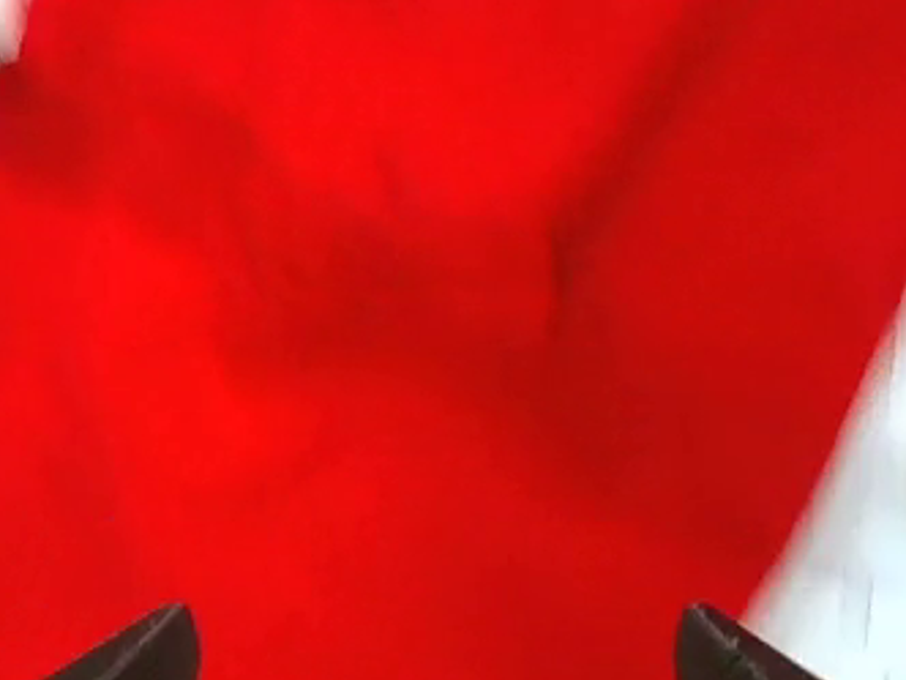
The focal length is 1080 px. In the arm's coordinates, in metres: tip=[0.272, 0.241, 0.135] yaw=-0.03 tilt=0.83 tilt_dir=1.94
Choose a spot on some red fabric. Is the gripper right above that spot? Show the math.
Red fabric: pixel (462, 192)
Going straight down, the gripper lands at: (622, 521)
Gap right in the image ~ -0.035 m
Gap up in the image ~ 0.073 m
Image right, in the arm's axes = (cos(yaw), sin(yaw)) = (cos(-0.03), sin(-0.03)) = (1.000, -0.030)
Image up, in the arm's axes = (-sin(yaw), cos(yaw)) = (0.030, 1.000)
Move = gap right * image right + gap up * image up = -0.035 * (1.000, -0.030) + 0.073 * (0.030, 1.000) = (-0.033, 0.074) m
Goal = tip + move = (0.272, 0.241) + (-0.033, 0.074) = (0.239, 0.315) m
Length of the move = sqrt((-0.033)**2 + 0.074**2) = 0.081 m
Lined up (within 0.02 m)? 0.081 >= 0.02, so no
